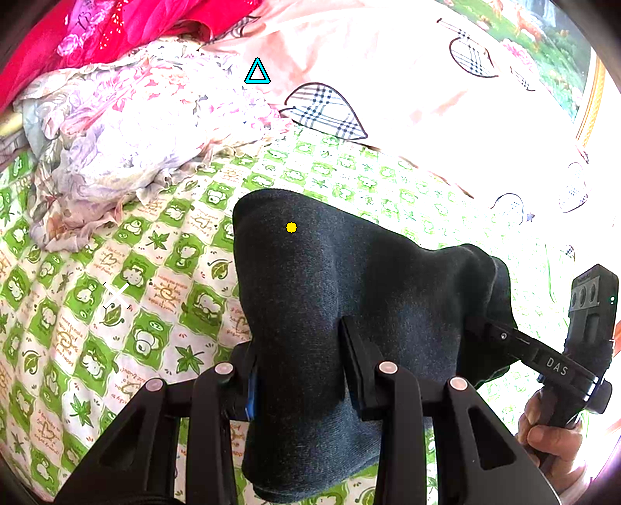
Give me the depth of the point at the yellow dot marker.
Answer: Seen from the camera, the point at the yellow dot marker lies at a depth of 126 mm.
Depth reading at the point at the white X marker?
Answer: From where the picture was taken, the point at the white X marker is about 170 mm away.
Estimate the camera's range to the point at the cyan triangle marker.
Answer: Looking through the camera, the point at the cyan triangle marker is about 376 mm away.
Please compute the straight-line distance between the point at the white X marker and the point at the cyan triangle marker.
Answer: The distance of the point at the white X marker from the point at the cyan triangle marker is about 483 mm.
